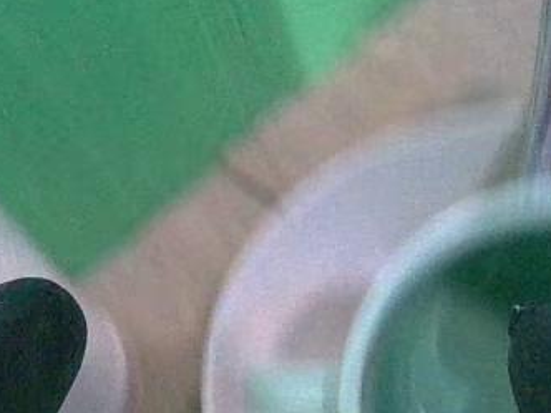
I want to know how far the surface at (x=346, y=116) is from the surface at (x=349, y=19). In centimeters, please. They're about 5.9cm apart.
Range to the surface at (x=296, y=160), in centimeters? 35.9cm or so.
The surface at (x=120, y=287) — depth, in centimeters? Approximately 34.3cm.
